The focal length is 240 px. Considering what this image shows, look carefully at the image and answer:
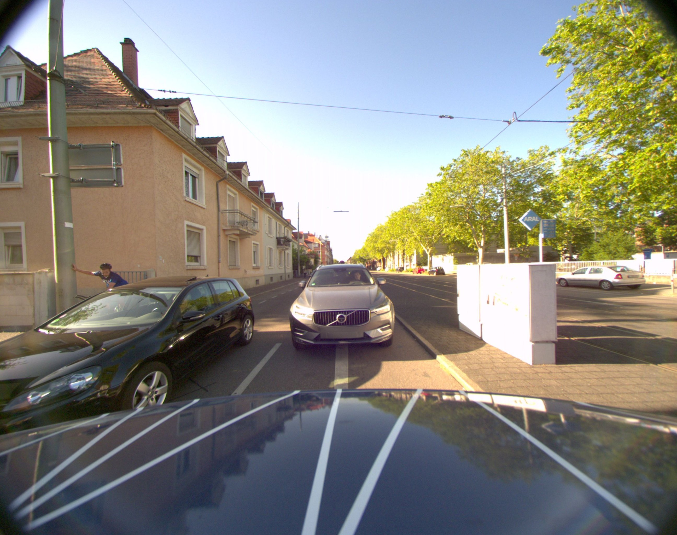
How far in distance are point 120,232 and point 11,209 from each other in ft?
14.1

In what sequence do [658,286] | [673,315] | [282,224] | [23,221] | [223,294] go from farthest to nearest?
[282,224] > [658,286] > [23,221] > [673,315] > [223,294]

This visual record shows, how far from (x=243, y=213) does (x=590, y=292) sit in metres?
20.8

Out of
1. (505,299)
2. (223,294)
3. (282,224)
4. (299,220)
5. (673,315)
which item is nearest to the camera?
(505,299)

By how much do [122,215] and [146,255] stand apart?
1782 millimetres

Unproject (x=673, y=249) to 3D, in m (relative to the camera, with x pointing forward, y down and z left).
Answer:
(42.15, -3.73, -59.13)

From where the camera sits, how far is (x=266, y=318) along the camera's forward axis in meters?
8.49

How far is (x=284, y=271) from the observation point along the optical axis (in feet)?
97.7

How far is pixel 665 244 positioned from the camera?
42371mm

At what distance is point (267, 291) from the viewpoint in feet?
57.6

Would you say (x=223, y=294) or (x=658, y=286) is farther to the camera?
(x=658, y=286)

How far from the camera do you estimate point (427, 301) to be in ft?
33.6

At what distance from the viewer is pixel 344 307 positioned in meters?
4.08

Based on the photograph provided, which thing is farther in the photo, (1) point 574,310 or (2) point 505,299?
(1) point 574,310

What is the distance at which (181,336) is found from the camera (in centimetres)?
296

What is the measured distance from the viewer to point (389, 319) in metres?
4.08

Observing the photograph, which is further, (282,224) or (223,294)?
(282,224)

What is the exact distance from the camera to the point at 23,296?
5.81m

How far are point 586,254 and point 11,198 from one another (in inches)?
1636

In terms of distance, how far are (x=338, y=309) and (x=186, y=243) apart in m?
10.6

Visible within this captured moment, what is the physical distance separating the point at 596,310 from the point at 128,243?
16453 mm

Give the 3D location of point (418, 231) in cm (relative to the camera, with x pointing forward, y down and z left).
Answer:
(4191, -673, -1379)

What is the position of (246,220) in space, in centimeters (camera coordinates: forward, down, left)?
(1817, -382, 713)
